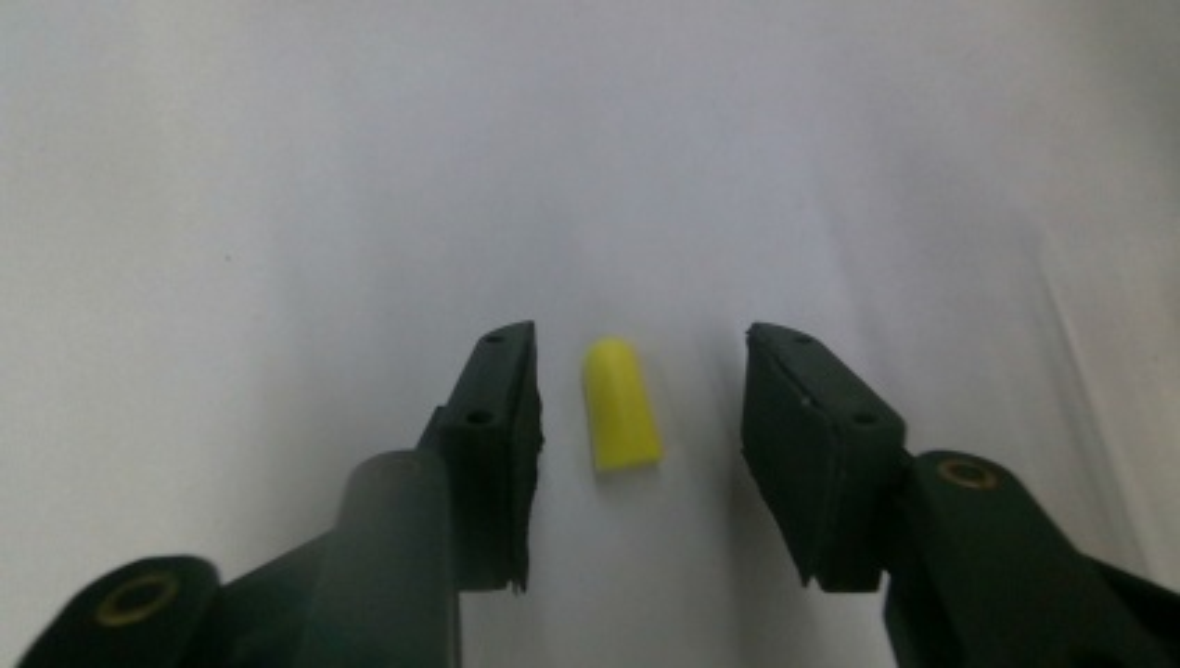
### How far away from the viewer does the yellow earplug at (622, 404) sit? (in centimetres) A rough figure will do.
11 centimetres.

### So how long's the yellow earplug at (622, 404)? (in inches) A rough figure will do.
1 inch.

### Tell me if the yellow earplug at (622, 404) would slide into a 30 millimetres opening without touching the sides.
Yes.

